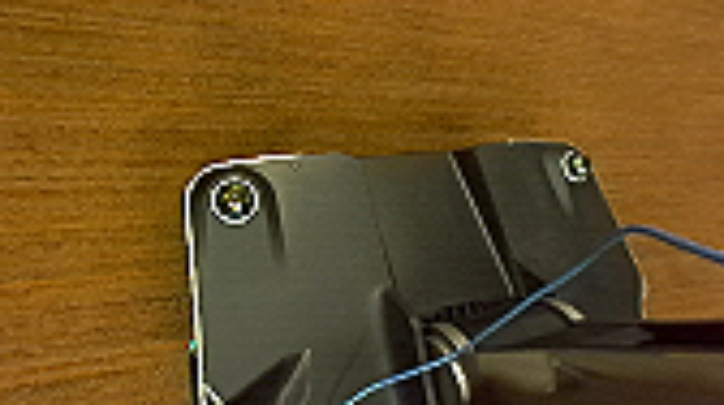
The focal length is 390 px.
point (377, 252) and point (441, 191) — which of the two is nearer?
point (377, 252)

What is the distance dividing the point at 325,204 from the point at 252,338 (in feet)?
0.58

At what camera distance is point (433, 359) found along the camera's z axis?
0.41m

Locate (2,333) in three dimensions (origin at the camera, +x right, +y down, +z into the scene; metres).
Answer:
(-0.529, 0.194, 0.575)

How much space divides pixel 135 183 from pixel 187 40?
32.0 cm

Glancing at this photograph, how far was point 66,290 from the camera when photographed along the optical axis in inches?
25.15

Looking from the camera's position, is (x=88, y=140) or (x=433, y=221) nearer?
(x=433, y=221)

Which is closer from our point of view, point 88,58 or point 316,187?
point 316,187

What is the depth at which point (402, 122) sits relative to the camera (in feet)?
2.52

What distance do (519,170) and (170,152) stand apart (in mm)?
620

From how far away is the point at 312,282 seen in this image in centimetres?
45.9

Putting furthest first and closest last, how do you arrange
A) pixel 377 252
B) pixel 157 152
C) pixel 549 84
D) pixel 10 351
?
1. pixel 549 84
2. pixel 157 152
3. pixel 10 351
4. pixel 377 252

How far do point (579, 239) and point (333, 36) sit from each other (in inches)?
26.01

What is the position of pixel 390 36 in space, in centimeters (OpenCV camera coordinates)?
(6.7, -39.5, 92.9)

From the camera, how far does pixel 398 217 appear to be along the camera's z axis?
56.4 cm

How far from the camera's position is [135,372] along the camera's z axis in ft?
2.11

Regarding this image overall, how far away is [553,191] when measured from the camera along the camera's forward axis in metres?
0.62

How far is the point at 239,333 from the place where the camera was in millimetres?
422

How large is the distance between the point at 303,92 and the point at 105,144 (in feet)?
1.26

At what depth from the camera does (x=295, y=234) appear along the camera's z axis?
1.554 ft

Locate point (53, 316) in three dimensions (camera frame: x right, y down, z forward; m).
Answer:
(-0.495, 0.184, 0.628)

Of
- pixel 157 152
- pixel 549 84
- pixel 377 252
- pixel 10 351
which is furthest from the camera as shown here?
pixel 549 84

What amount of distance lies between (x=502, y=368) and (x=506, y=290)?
0.22 meters
